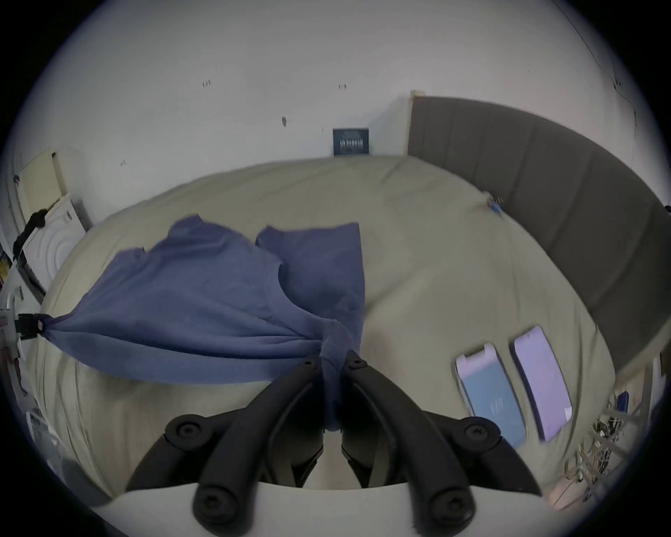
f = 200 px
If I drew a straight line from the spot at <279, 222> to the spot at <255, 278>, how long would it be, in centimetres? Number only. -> 18.7
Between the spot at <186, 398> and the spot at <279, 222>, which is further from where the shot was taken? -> spot at <279, 222>
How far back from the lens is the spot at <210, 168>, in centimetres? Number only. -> 78.7
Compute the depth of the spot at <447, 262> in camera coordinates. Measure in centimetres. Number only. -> 28.0
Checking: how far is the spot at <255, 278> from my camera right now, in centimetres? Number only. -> 22.3
